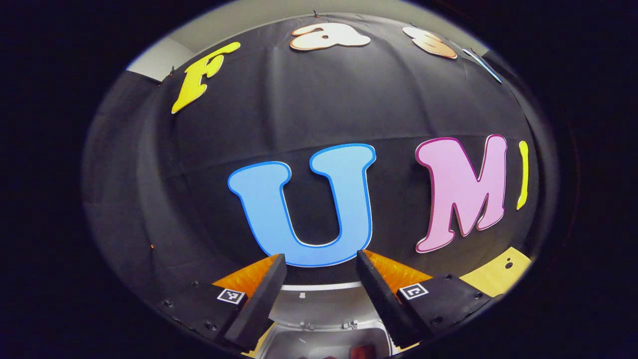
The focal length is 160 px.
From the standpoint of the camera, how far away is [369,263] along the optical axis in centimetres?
11.8

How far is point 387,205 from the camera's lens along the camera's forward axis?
332 millimetres

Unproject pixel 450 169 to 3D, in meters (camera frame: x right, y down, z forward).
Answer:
(0.314, -0.035, 0.286)

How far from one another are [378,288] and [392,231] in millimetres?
292

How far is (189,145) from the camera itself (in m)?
0.363

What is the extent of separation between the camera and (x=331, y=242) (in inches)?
13.83

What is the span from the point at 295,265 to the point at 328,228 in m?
0.152

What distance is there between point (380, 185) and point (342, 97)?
9.69 inches

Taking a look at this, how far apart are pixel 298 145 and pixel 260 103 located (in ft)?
0.546

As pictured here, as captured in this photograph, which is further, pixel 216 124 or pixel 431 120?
pixel 216 124

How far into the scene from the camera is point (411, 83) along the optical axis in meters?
0.287

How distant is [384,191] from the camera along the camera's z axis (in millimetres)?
330

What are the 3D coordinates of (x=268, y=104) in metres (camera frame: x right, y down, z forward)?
(-0.124, -0.215, 0.333)

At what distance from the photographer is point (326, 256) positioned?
1.164 feet

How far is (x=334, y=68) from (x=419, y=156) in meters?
0.330

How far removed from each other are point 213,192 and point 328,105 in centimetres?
39.3

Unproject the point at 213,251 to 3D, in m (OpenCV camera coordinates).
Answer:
(-0.368, 0.272, 0.417)

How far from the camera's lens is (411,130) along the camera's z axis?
306mm

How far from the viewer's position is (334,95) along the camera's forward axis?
0.322 metres

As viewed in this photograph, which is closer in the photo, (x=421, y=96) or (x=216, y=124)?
(x=421, y=96)
